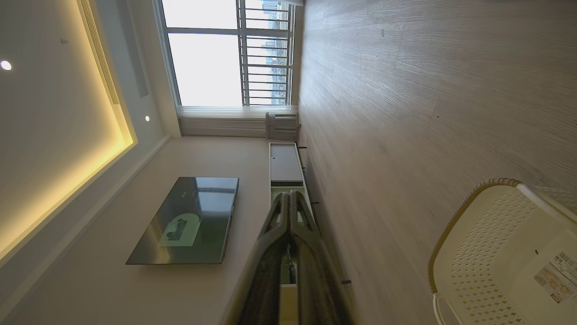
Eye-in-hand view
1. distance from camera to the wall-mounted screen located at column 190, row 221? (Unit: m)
about 2.02 m
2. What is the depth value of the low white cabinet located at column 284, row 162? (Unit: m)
about 2.44 m
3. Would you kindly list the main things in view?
Television, window, low cabinet, plastic basket, wooden floor, ceiling lights, gripper
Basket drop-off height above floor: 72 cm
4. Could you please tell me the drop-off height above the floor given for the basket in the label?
The label gives a drop-off height of 72 cm above the floor.
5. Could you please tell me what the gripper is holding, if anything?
Nothing
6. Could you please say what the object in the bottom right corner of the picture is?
A pale plastic basket with holes
